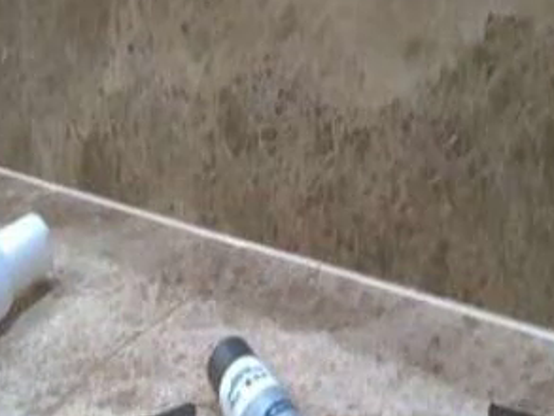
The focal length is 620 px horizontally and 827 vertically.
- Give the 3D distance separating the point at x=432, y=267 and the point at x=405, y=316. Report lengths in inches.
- 0.9 in
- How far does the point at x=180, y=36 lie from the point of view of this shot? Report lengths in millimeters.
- 360 mm
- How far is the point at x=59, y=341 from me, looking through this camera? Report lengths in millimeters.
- 311 mm
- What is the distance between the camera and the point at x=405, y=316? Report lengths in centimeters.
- 29.9 cm
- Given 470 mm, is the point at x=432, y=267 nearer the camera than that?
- Yes
